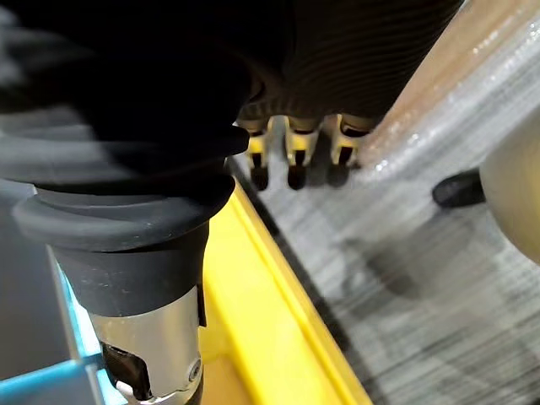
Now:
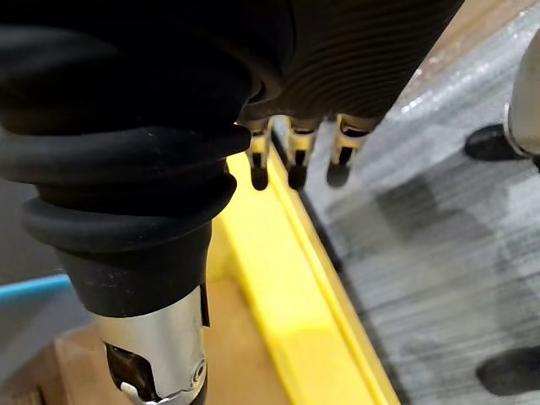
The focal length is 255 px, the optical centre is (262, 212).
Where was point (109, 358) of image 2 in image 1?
on the gripper
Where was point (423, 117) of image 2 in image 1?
[388, 173]
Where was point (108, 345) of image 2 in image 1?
on the gripper
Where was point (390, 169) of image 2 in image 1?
[368, 221]
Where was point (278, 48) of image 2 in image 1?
on the gripper
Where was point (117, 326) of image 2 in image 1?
on the gripper
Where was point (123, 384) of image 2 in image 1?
on the gripper
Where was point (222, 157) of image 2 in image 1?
on the gripper
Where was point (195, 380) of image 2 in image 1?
on the gripper
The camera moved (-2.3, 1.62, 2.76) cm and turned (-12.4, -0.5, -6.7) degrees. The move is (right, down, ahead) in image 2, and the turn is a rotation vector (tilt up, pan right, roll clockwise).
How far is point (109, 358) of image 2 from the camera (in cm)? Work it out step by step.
In image 1: it moves with the camera, so can't triangulate
Estimated depth ≈ 7.9 cm
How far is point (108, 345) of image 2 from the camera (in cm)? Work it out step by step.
In image 1: it moves with the camera, so can't triangulate
Estimated depth ≈ 7.7 cm
